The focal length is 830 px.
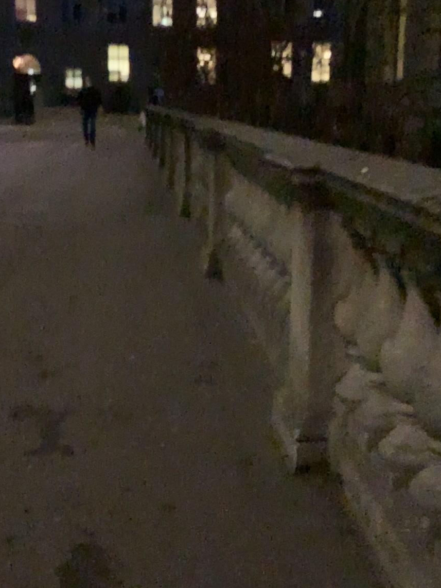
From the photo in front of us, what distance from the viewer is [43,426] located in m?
3.26

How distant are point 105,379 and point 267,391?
2.42ft

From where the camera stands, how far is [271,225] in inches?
184

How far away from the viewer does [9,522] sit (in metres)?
2.54

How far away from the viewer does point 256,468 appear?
2.87m

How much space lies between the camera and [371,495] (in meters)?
2.37

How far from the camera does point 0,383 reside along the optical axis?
372 centimetres

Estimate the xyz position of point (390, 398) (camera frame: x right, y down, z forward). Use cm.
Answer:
(51, 31, 247)

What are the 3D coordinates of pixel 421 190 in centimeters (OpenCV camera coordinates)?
(46, -23, 186)

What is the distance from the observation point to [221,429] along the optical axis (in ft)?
10.6

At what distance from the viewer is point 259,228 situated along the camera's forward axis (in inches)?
189

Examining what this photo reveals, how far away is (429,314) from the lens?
2.19 meters

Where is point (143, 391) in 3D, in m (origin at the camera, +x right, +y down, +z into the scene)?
(-0.33, 0.42, 3.63)
